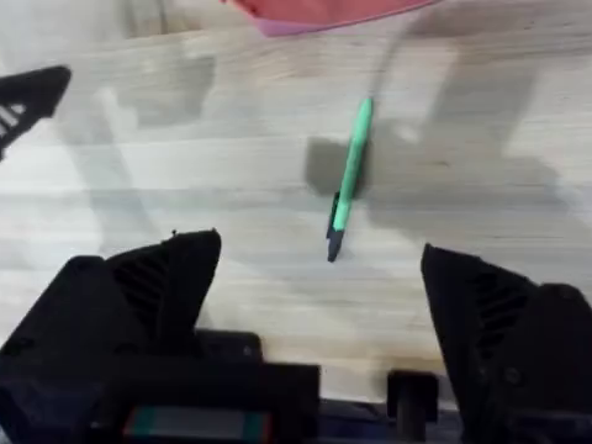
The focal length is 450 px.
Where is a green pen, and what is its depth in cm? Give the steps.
Position in the image: (348, 176)
Edges: (328, 259), (368, 98)
Size in pixels = √((368 - 328)² + (259 - 98)²) = 166 px
Real size ≈ 14.5 cm
Distance from the camera = focal length × real size / size in pixels = 450 × 14.5 / 166 = 39.3 cm
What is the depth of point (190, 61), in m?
0.377
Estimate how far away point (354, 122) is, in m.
0.365
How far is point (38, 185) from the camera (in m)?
0.454
